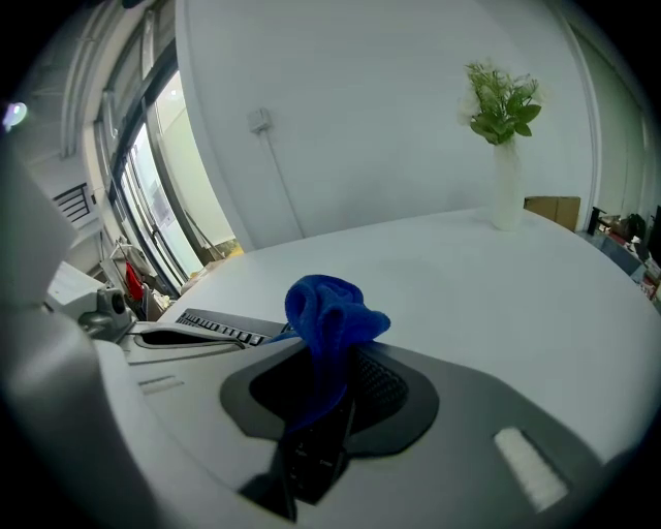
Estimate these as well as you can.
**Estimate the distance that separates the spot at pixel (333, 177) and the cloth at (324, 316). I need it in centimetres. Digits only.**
57

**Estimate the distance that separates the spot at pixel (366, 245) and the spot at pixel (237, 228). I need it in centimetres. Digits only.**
68

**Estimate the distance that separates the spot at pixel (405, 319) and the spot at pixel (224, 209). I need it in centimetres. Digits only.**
86

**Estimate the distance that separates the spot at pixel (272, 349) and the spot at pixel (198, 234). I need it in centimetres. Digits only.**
176

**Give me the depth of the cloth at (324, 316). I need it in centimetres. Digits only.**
9

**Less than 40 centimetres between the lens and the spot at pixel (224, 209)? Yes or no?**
no

